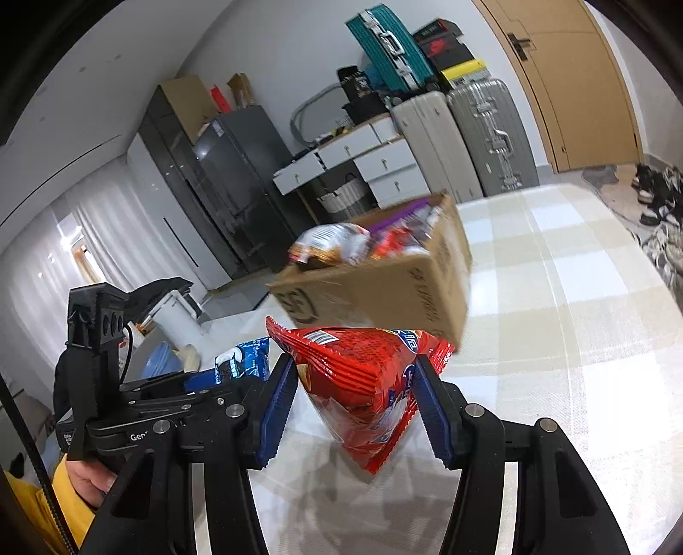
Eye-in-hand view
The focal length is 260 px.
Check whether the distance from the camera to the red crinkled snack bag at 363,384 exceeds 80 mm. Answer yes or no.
Yes
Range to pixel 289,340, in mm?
Approximately 120 mm
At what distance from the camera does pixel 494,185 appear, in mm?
Approximately 1330 mm
